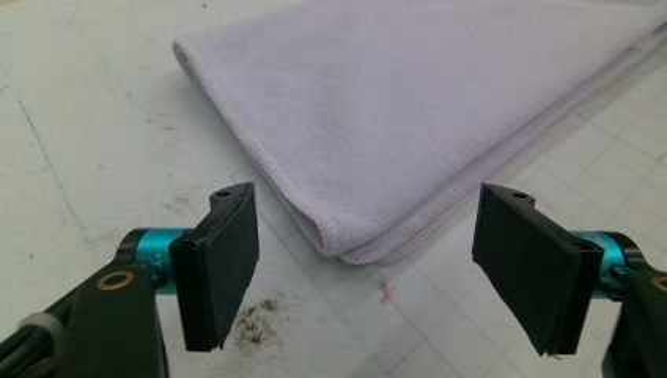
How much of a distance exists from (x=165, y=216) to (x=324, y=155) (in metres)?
0.083

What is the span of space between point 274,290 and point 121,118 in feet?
0.473

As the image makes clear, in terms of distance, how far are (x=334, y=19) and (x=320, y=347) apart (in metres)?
0.213

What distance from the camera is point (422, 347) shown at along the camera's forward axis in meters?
0.135

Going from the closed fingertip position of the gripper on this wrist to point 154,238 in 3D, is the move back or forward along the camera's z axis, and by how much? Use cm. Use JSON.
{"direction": "back", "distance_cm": 3.5}

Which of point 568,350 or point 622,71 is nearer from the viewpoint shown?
point 568,350

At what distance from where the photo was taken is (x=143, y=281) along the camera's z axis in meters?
0.064

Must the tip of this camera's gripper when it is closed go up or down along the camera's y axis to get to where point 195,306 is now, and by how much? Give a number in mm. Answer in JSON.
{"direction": "down", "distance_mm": 17}

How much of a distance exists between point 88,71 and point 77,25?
0.064 meters

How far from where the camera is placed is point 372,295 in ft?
0.479

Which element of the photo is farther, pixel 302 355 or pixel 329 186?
pixel 329 186

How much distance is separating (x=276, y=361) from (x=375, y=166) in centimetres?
9.8

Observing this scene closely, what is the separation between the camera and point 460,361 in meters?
0.132

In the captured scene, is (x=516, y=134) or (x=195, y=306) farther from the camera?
(x=516, y=134)

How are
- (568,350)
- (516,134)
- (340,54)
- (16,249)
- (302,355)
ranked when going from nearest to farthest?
(568,350)
(302,355)
(16,249)
(516,134)
(340,54)

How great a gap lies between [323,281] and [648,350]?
11.0 centimetres

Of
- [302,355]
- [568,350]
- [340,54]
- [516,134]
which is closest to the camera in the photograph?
[568,350]

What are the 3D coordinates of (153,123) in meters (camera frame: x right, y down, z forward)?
(-0.107, -0.039, 0.201)

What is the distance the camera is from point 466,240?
0.163 metres

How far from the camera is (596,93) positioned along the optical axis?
0.232m

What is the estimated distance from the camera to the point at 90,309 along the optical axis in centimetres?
5.7

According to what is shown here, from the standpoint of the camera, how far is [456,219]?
0.169 m

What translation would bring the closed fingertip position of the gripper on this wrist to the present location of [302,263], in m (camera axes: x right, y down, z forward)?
(-0.023, 0.026, 0.040)

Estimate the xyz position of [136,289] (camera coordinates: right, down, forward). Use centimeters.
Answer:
(-3.6, 1.8, 6.1)

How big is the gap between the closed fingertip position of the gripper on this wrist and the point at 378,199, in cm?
4.8

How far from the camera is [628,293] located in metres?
0.063

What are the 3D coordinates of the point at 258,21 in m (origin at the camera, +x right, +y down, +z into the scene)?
(-0.052, -0.116, 0.235)
